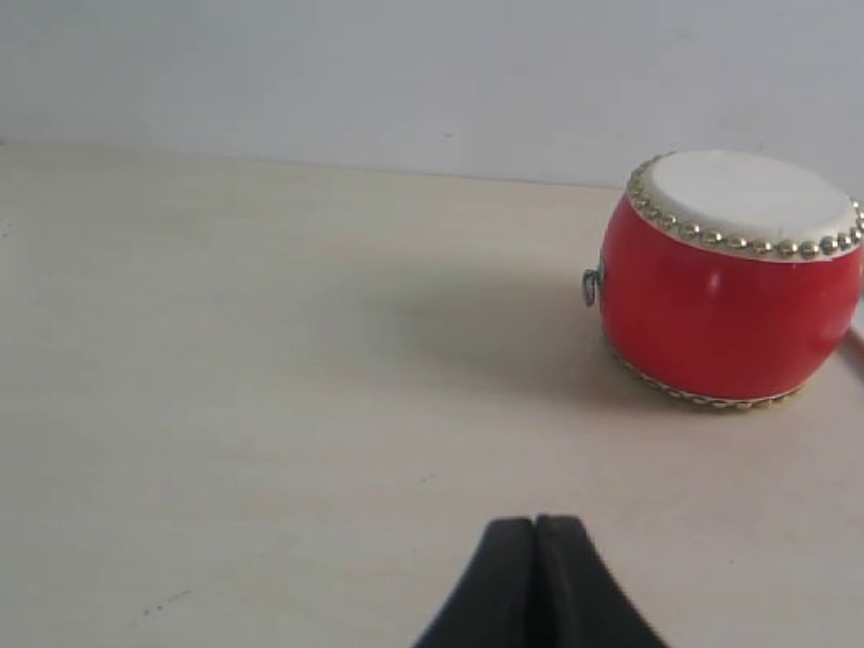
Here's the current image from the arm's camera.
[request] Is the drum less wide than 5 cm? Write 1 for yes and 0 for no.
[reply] 0
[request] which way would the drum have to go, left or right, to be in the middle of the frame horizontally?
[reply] left
